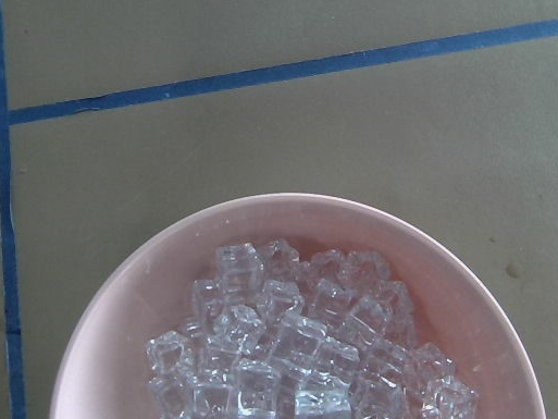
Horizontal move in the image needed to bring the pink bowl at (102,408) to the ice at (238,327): right.
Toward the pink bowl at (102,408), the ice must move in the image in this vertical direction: down.
